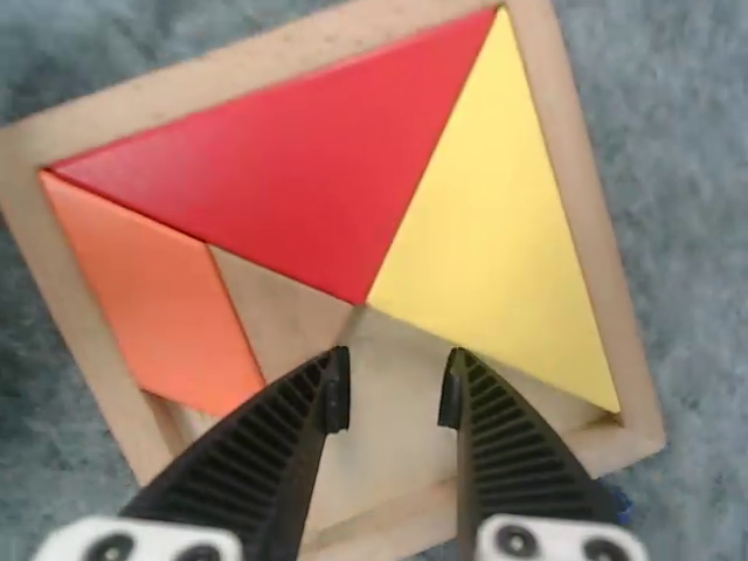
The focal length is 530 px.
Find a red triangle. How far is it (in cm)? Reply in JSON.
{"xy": [295, 175], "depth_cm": 12.1}
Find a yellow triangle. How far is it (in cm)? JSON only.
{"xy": [482, 269], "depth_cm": 12.6}
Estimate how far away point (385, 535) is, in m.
0.135
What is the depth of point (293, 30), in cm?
11.4
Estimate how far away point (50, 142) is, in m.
0.116
